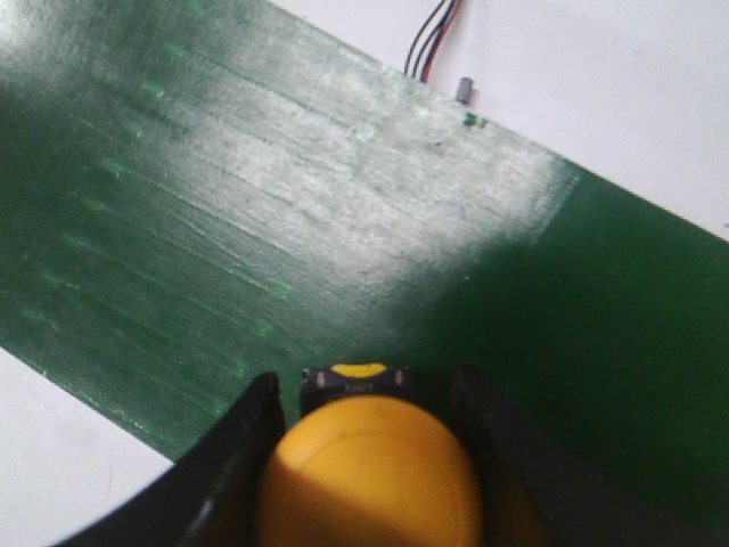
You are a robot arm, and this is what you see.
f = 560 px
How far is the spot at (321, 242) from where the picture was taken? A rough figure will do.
~172 millimeters
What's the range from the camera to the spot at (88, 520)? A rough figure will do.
~258 millimeters
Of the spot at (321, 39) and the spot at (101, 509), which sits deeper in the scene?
The spot at (101, 509)
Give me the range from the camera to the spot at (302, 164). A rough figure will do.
~173 millimeters
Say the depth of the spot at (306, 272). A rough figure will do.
~173 millimeters
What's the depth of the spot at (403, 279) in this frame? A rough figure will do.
~168 millimeters
